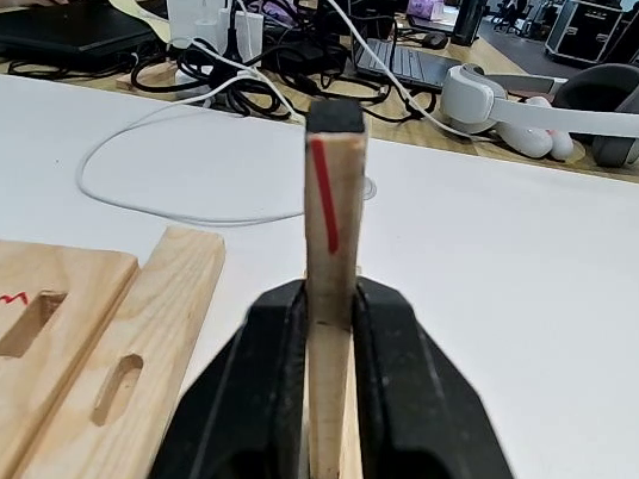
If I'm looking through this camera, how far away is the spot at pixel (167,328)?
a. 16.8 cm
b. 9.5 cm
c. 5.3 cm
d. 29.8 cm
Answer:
a
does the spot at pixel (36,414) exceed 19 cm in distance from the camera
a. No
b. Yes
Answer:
a
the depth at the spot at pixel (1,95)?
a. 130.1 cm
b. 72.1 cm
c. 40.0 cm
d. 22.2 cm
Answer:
c
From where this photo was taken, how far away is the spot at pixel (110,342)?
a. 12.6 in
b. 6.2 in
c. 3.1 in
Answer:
b
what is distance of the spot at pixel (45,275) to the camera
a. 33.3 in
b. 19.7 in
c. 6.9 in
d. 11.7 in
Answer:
c
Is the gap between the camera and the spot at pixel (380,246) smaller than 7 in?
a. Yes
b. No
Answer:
b
